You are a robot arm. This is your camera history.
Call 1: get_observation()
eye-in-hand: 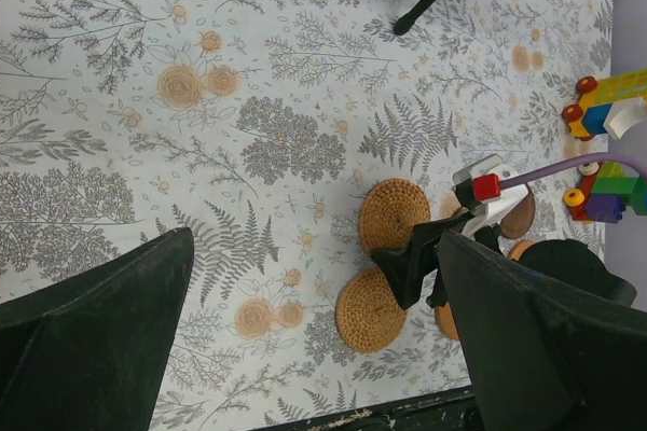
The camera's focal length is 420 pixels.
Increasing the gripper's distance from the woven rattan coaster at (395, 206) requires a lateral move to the left.
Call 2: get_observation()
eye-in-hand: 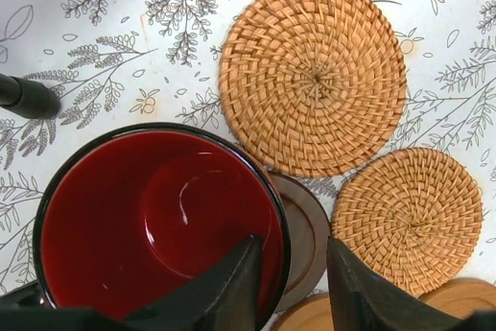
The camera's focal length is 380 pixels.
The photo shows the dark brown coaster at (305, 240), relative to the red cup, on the right.
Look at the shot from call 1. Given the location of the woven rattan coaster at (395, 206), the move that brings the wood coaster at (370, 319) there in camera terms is 0.03 metres right, 0.13 metres up and 0.02 metres forward.
